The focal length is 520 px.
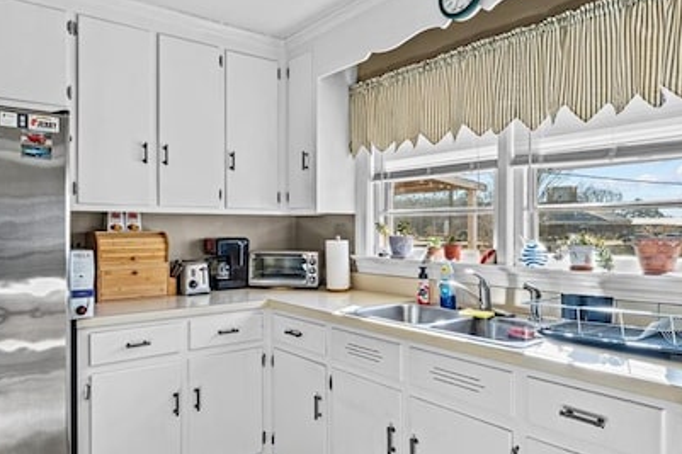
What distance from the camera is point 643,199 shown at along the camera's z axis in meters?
2.15

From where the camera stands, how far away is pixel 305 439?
8.32 feet

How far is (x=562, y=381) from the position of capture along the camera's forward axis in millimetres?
1610

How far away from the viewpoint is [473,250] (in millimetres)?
2697

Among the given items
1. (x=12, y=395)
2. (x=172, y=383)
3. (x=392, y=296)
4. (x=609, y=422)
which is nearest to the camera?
(x=609, y=422)

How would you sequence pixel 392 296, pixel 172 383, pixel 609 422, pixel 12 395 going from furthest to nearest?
pixel 392 296 > pixel 172 383 > pixel 12 395 > pixel 609 422

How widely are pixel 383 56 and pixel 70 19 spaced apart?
169 centimetres

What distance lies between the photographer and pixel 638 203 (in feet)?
7.09

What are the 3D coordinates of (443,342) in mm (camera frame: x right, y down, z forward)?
(352, 412, 1892)

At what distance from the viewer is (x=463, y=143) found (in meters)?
2.76

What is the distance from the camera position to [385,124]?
3.00 m

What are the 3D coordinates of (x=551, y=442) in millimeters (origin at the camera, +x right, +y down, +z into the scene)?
(621, 649, 1636)

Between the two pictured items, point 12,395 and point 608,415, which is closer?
point 608,415

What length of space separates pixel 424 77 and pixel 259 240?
149cm

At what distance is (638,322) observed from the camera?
204 cm

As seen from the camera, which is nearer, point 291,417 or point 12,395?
point 12,395

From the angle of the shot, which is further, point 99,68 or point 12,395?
point 99,68

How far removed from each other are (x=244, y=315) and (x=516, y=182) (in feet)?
4.87

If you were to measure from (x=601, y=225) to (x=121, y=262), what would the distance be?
229 cm

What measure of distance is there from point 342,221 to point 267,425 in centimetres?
133

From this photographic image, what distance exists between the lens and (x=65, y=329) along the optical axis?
1961 mm

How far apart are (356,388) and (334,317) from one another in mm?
319

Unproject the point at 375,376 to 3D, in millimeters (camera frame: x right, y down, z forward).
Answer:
(131, 622, 2171)
